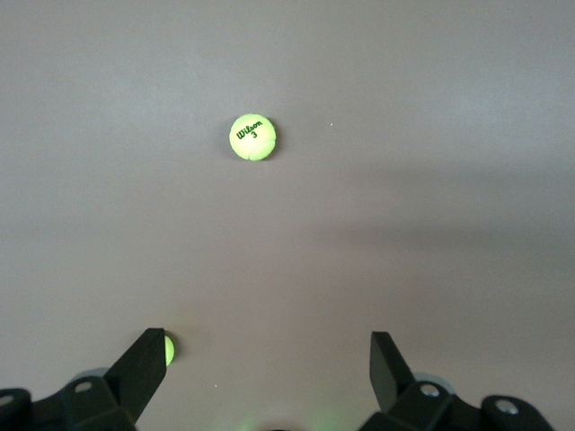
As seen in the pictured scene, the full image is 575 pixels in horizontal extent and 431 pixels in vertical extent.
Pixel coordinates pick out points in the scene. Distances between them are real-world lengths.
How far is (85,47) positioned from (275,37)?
294 millimetres

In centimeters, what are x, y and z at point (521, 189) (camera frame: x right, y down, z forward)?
(37.8, -5.0, 56.5)

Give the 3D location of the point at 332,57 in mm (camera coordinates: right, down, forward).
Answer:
(64, -246, 525)

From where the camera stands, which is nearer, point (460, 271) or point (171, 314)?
point (460, 271)

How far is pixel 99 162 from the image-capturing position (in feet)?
1.891

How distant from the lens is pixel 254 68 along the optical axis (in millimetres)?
533

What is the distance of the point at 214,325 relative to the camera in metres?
0.643

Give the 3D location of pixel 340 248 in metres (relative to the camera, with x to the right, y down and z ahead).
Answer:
(0.085, 0.050, 0.599)

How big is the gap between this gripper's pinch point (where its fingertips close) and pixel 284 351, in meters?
0.521

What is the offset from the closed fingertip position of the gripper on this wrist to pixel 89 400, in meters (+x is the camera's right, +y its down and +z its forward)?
(-0.047, -0.010, -0.065)

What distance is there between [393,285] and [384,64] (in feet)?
1.199

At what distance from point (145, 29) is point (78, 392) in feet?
1.856

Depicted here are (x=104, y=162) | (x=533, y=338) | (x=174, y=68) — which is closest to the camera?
(x=174, y=68)

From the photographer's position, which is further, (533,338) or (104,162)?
(533,338)

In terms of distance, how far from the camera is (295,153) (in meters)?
0.562

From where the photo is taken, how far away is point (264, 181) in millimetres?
575

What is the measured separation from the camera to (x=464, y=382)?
25.77 inches

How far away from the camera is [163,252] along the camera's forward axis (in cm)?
61.2

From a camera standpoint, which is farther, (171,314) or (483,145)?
(171,314)

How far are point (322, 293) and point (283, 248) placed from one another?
0.354 ft

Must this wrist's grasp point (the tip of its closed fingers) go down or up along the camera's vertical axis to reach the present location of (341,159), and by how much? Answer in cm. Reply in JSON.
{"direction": "up", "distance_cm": 15.9}

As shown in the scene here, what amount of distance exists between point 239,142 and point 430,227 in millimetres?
344

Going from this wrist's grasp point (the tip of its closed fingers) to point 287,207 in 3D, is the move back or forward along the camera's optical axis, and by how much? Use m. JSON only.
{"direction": "forward", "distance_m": 0.420}

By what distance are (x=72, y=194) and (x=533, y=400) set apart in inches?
36.38

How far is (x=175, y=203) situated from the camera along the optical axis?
23.18 inches

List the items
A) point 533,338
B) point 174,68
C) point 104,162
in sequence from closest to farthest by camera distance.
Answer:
1. point 174,68
2. point 104,162
3. point 533,338

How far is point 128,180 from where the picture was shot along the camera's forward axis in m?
0.582
